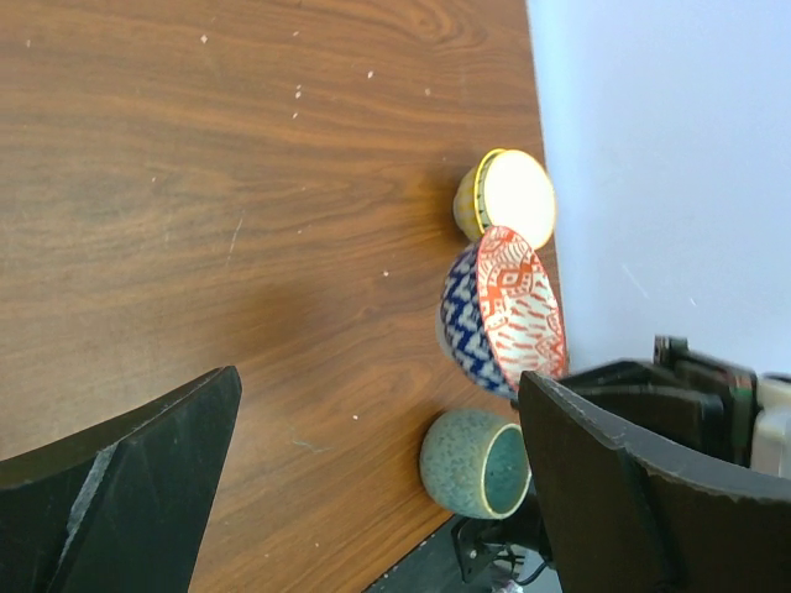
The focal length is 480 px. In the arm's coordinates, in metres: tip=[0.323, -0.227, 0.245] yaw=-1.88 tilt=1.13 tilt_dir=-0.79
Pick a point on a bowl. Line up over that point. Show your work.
Bowl: pixel (498, 303)
Spot straight below the gripper: (134, 358)
Offset right in the picture ≈ 0.211 m
Offset up in the picture ≈ 0.041 m
Picture right, in the arm's axes = (cos(yaw), sin(yaw)) = (cos(-1.88), sin(-1.88)) = (-0.304, -0.953)
Picture up, in the arm's axes = (-sin(yaw), cos(yaw)) = (0.953, -0.304)
Move = offset right × picture right + offset up × picture up = 0.211 × (-0.304, -0.953) + 0.041 × (0.953, -0.304) = (-0.025, -0.214) m
New position = tip + move = (0.323, -0.227) + (-0.025, -0.214) = (0.298, -0.441) m
Length of the move = √((-0.025)² + (-0.214)²) = 0.215 m
Lined up to begin with (within 0.02 m)? 0.215 ≥ 0.02, so no
